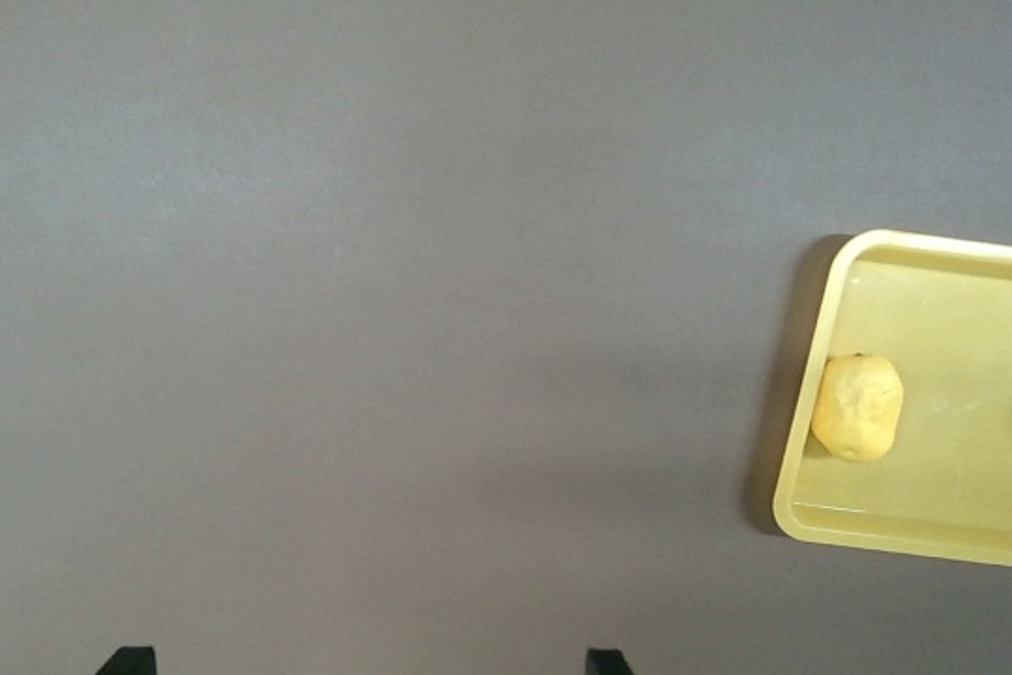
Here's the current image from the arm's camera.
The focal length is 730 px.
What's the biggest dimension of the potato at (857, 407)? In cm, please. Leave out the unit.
8.8
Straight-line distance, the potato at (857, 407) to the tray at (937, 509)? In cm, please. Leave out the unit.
14.3
